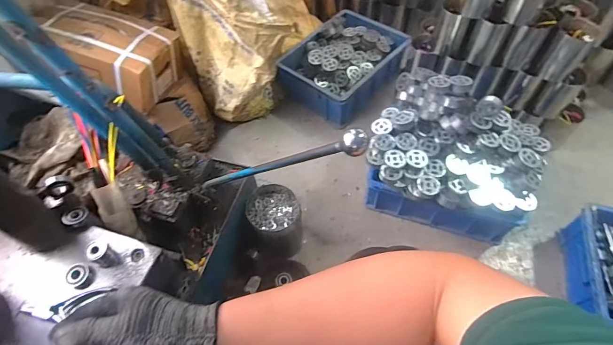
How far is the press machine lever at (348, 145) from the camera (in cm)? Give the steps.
Edge pixels: (205, 182), (368, 148)
Physical size ≈ 23.1 cm
Apparent size = √((368 - 205)² + (182 - 148)²) = 167 px
Focal length ≈ 360 px
Depth = focal length · physical size / apparent size = 360 · 23.1 / 167 = 49.8 cm
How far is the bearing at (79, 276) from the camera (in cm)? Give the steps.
Edge pixels: (65, 276), (94, 276)
Physical size ≈ 4.2 cm
Apparent size = 94 - 65 = 29 px
Depth = focal length · physical size / apparent size = 360 · 4.2 / 29 = 52.1 cm
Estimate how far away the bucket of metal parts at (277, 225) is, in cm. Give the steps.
Edge pixels: (274, 183), (274, 256)
Physical size ≈ 18.7 cm
Apparent size = 256 - 183 = 73 px
Depth = focal length · physical size / apparent size = 360 · 18.7 / 73 = 92.2 cm
